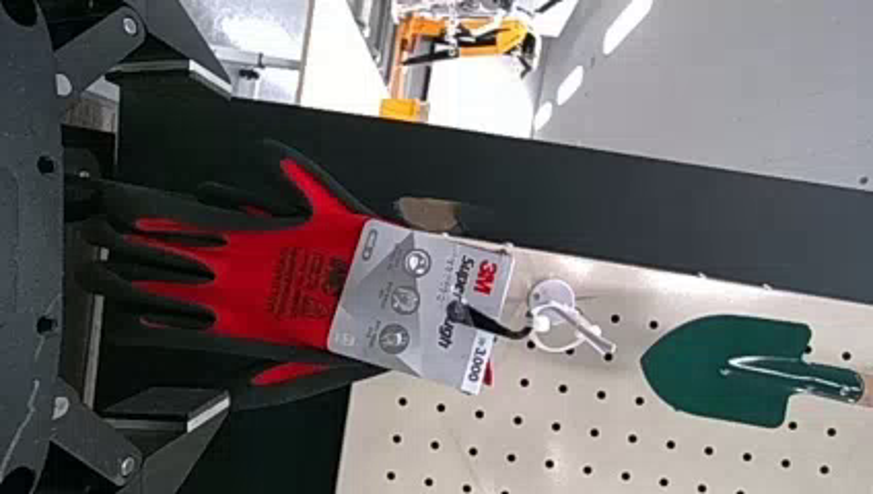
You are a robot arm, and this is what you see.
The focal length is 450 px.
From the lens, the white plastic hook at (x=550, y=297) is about 326 mm away.
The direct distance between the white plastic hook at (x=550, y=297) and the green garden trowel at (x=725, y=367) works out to 117 mm.
